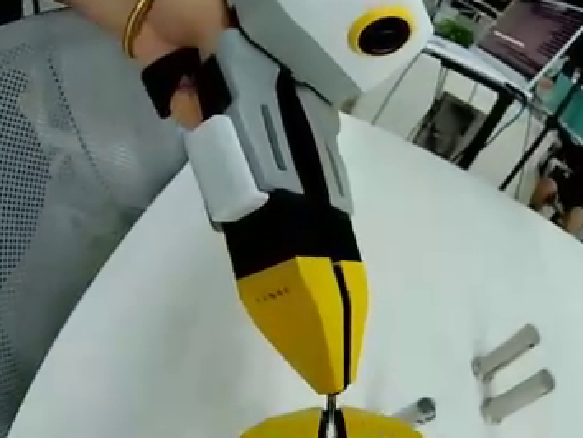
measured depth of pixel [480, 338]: 28 centimeters
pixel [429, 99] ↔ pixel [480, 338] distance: 177 centimeters
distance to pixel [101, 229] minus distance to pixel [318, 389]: 17 centimeters
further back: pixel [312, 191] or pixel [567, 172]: Pixel [567, 172]
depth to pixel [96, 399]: 15 centimeters
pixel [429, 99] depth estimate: 176 centimeters
